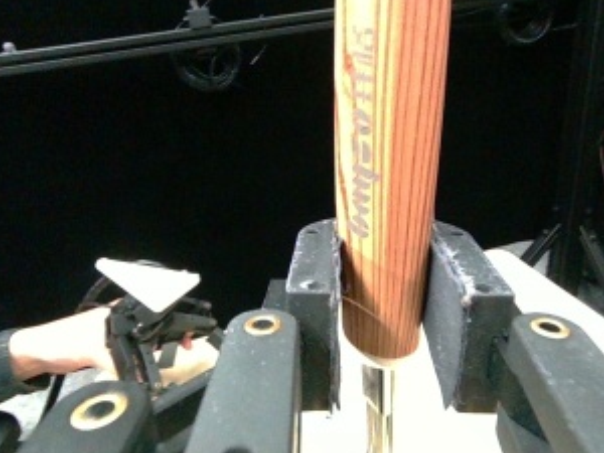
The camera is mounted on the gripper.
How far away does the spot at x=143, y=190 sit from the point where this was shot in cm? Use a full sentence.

The spot at x=143, y=190 lies at roughly 109 cm from the camera.

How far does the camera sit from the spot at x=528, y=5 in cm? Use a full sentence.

The spot at x=528, y=5 sits 111 cm from the camera.

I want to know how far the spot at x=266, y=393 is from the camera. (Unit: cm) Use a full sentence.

The spot at x=266, y=393 sits 6 cm from the camera.

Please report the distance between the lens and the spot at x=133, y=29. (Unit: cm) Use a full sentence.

By my estimate, the spot at x=133, y=29 is 93 cm from the camera.

